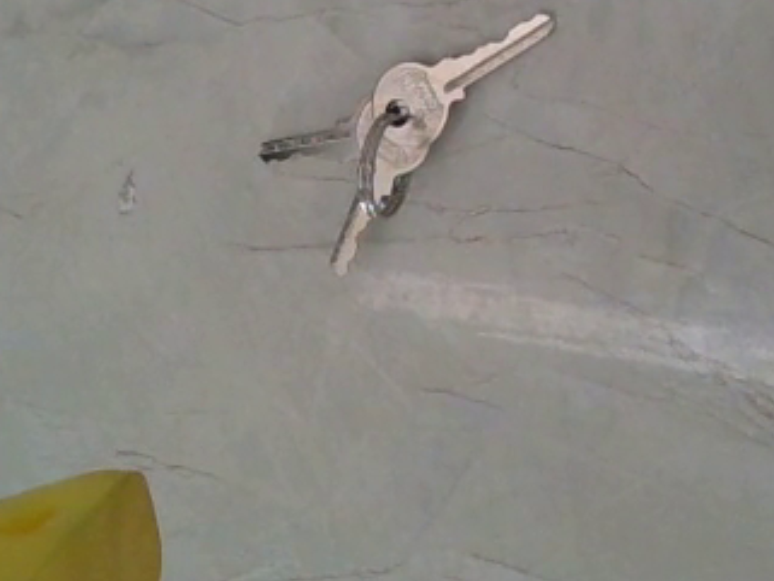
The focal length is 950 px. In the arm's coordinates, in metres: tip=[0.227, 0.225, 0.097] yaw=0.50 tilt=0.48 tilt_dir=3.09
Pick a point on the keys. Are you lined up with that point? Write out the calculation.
Keys: at (399, 121)
Going straight down, the gripper lands at: (662, 259)
Gap right in the image ≈ -0.052 m
Gap up in the image ≈ 0.022 m
Image right, in the arm's axes = (cos(yaw), sin(yaw)) = (cos(0.50), sin(0.50)) = (0.878, 0.479)
Image up, in the arm's axes = (-sin(yaw), cos(yaw)) = (-0.479, 0.878)
Move = gap right · image right + gap up · image up = -0.052 · (0.878, 0.479) + 0.022 · (-0.479, 0.878) = (-0.056, -0.006) m
New position = tip + move = (0.227, 0.225) + (-0.056, -0.006) = (0.171, 0.219) m
Length of the move = √((-0.056)² + (-0.006)²) = 0.056 m
Lined up (within 0.02 m)? 0.056 ≥ 0.02, so no
